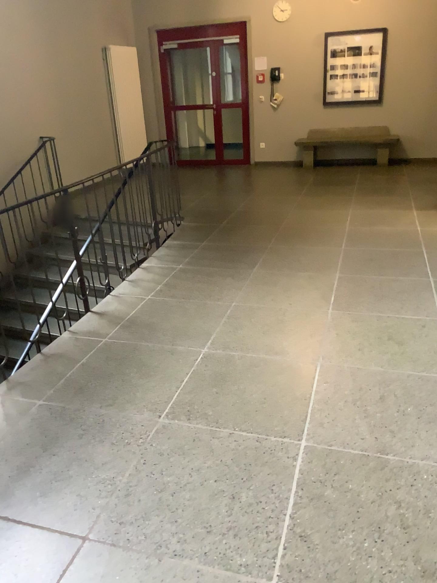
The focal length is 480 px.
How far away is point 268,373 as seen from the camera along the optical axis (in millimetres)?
2660

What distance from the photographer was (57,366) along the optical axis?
9.32 ft

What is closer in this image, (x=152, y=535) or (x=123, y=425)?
(x=152, y=535)

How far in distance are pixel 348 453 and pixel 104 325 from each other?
187 centimetres

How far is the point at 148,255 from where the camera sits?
4668 millimetres

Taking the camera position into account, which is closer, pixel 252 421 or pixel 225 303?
pixel 252 421

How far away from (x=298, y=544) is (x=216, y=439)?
2.04ft

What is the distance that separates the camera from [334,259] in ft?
13.8

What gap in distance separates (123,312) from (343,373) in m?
1.65

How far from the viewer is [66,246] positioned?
3.15m

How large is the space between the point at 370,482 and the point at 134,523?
92 centimetres

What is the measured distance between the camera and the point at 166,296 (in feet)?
12.2

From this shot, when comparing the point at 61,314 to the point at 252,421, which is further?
the point at 61,314

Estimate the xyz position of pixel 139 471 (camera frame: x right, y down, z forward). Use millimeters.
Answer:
(-332, 785, 2033)

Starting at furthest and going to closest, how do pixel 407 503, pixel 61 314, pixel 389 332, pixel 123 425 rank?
pixel 61 314
pixel 389 332
pixel 123 425
pixel 407 503

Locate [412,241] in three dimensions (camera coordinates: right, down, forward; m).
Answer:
(1.83, -0.41, 4.54)

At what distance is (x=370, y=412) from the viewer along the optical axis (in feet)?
7.51

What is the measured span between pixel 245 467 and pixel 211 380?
681mm

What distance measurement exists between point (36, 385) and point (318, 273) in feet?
7.61

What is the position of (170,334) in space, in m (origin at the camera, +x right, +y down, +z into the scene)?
(-0.30, 0.32, 3.14)

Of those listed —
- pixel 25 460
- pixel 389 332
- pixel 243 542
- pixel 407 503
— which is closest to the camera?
pixel 243 542

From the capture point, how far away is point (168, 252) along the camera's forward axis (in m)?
4.67

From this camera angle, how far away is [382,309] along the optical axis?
10.8 ft
